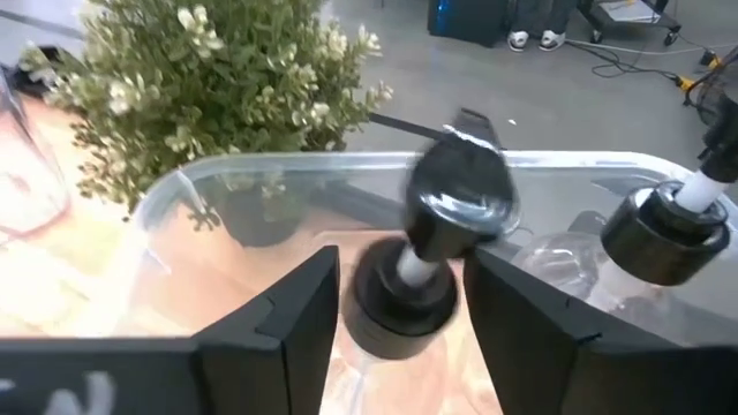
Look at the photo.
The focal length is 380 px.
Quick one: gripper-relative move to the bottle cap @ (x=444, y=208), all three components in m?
Right: 0.009 meters, up: 0.022 meters, back: 0.008 meters
